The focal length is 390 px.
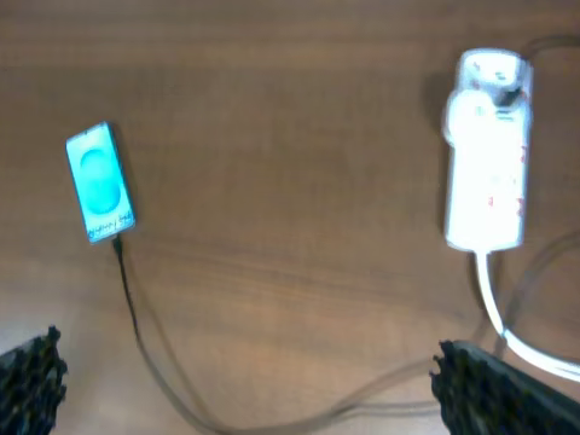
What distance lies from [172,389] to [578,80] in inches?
22.09

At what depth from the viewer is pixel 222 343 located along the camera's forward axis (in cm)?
44.1

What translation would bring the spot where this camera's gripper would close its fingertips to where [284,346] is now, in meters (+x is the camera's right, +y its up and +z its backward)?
(0.003, -0.107, -0.339)

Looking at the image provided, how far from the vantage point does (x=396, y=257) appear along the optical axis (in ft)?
1.437

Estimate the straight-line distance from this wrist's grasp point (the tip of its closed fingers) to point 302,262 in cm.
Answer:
35.5

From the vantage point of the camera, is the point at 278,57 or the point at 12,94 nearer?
the point at 278,57

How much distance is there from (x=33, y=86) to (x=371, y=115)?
47.8 centimetres

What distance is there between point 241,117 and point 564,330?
1.349ft

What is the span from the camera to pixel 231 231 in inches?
18.23

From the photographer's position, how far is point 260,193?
467mm

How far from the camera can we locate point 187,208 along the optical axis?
47.4 centimetres

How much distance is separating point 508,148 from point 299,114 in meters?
0.224

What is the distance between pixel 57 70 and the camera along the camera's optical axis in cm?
53.3

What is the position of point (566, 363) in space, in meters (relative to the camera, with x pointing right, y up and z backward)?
(0.264, -0.140, -0.403)

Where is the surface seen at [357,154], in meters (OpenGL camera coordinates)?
(0.076, 0.073, -0.463)

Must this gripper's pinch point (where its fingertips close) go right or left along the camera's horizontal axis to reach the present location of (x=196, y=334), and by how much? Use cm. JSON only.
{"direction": "left", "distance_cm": 9.9}

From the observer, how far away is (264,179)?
0.470 meters

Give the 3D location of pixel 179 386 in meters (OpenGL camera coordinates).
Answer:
(-0.127, -0.193, -0.438)

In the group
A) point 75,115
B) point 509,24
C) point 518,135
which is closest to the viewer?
point 518,135

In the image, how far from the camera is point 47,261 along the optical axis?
0.482 meters

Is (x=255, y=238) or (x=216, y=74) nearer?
(x=255, y=238)

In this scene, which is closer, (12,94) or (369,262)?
(369,262)

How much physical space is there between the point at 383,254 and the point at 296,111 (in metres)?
0.197

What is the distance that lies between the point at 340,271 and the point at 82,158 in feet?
1.185

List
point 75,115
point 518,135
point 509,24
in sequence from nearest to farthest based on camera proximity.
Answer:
1. point 518,135
2. point 509,24
3. point 75,115

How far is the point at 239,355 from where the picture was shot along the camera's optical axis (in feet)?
1.433

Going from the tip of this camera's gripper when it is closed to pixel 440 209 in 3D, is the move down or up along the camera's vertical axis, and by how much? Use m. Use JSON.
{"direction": "up", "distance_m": 0.043}
